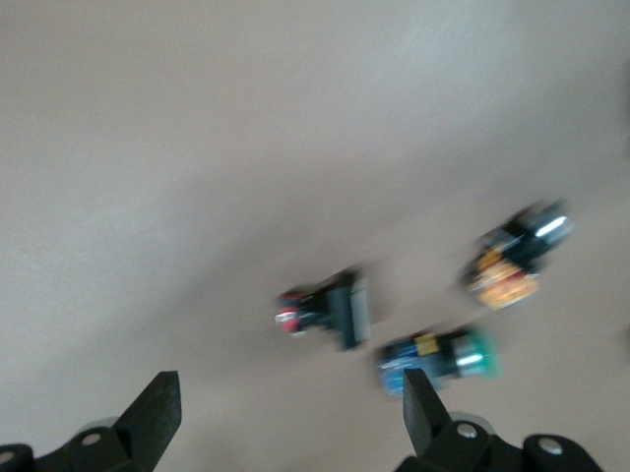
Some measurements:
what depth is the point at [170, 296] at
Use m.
It's about 0.299 m away.

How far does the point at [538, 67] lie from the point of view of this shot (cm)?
24.5 cm, roughly.

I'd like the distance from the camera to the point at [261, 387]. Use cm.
That's 31.7 cm.

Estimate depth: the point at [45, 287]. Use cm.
Depth: 30.2 cm.

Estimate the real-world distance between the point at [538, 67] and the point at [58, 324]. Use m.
Around 0.406 m, point to point.

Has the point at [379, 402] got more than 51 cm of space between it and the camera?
No.

